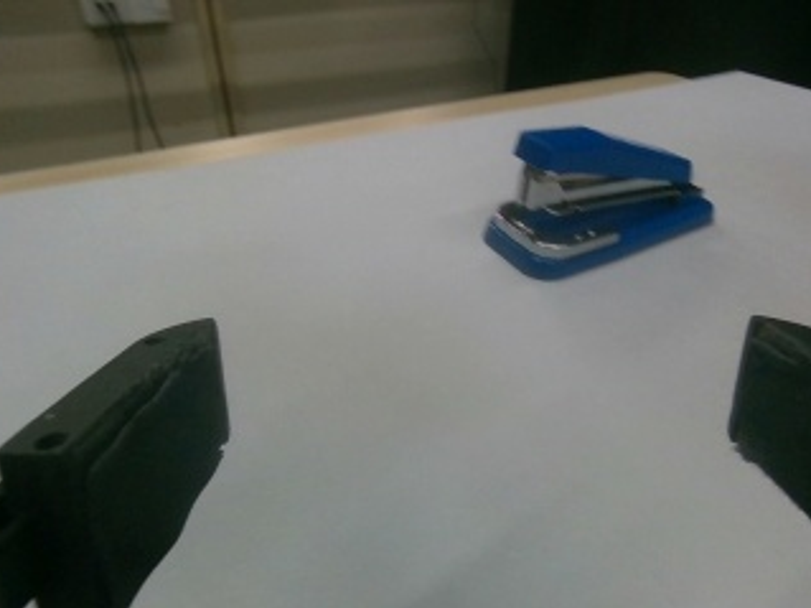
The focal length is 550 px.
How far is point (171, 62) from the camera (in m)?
1.28
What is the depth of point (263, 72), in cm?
141.0
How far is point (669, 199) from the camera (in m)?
0.31
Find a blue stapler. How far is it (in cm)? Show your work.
Pixel: (608, 199)
Edges: (585, 268), (623, 141)
Size in the image = √((623 - 585)² + (268 - 141)²) = 133 px
Actual size ≈ 6.5 cm
Depth = focal length × actual size / size in the image = 550 × 6.5 / 133 = 26.9 cm
